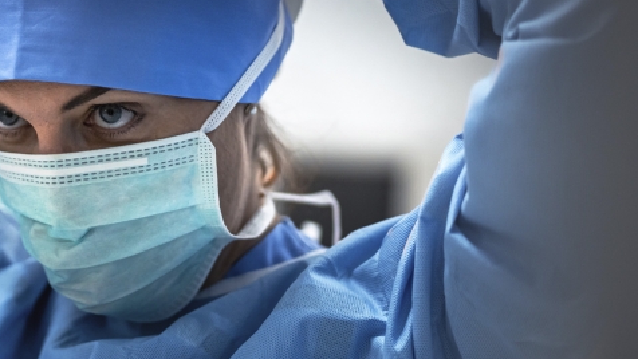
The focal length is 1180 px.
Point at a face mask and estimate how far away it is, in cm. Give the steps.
Pixel: (126, 214)
Endpoints: (27, 249), (268, 198)
Size in the image = √((268 - 27)² + (249 - 198)²) = 246 px
True size ≈ 16.1 cm
Depth = focal length × true size / size in the image = 1180 × 16.1 / 246 = 77.2 cm
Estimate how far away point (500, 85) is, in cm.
62.0
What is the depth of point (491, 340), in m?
0.657
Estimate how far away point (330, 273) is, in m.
0.769
